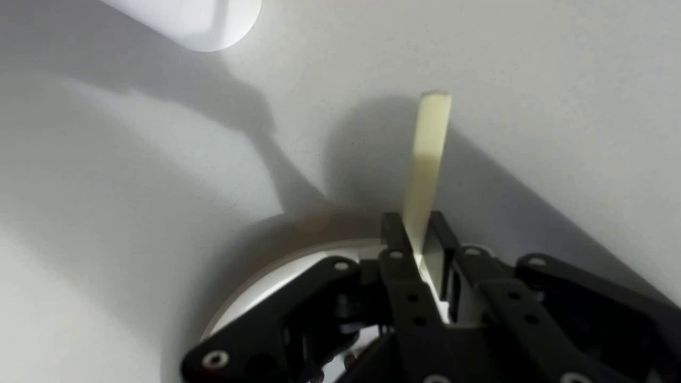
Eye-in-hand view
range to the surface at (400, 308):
4 inches
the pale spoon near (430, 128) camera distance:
6 inches
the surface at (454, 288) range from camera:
5 inches
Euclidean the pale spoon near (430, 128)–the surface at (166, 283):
8 inches
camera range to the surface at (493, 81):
9 inches
